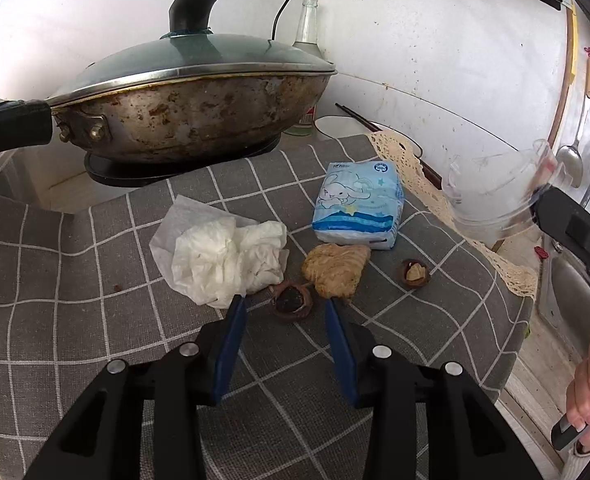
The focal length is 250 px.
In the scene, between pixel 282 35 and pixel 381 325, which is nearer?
pixel 381 325

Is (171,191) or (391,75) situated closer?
(171,191)

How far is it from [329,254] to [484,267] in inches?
4.78

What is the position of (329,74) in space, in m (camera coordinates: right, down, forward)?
(0.030, -0.136, 0.173)

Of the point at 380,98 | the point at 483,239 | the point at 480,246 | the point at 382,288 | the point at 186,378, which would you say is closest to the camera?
the point at 186,378

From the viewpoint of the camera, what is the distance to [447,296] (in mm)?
128

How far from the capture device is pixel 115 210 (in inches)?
5.54

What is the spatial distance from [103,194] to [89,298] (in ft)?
0.461

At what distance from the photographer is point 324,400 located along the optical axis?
3.28 inches

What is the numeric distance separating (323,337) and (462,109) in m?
0.327

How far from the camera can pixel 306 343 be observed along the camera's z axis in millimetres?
112

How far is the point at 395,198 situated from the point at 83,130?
0.219m

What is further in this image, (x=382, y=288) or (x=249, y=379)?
(x=382, y=288)

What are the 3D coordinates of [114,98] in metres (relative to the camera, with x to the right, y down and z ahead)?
(-0.100, -0.080, 0.097)

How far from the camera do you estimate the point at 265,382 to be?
9.2 cm

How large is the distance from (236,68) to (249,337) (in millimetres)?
143

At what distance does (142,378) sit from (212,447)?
3.6 cm

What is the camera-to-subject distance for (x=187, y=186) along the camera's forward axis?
0.164 meters

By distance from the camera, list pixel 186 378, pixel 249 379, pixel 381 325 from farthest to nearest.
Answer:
1. pixel 381 325
2. pixel 249 379
3. pixel 186 378

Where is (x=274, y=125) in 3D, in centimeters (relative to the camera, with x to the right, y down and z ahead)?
(-1.5, -8.7, 17.8)

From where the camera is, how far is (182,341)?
10.7 centimetres

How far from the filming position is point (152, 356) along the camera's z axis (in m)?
0.097

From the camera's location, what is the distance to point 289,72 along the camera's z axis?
13.5cm
